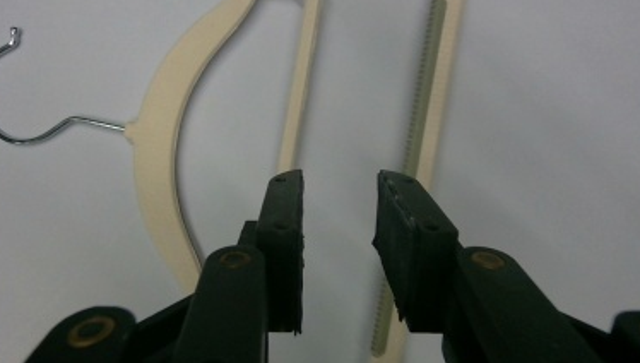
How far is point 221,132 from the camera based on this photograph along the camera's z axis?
162 mm

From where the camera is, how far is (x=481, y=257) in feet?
0.24

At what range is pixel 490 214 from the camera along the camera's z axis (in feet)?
0.52

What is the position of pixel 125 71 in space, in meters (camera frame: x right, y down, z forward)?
(-0.087, -0.050, 0.163)

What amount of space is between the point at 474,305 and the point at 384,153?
4.01 inches

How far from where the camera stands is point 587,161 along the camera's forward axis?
156 millimetres

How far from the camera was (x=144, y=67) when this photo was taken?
0.534 ft

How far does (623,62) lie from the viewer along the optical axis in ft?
0.50

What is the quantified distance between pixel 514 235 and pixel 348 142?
0.261ft

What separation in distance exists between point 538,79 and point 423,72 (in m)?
0.05

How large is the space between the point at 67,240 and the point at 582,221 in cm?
22.6

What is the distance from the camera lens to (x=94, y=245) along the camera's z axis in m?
0.17

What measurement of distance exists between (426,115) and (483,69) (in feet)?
0.10

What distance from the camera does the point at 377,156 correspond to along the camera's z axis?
0.523 feet

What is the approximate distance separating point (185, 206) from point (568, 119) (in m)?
0.17

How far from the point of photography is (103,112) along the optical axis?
0.540 ft

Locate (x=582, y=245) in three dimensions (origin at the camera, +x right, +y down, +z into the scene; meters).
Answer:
(0.109, 0.027, 0.157)

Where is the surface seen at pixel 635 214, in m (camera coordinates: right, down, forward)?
(0.129, 0.014, 0.155)
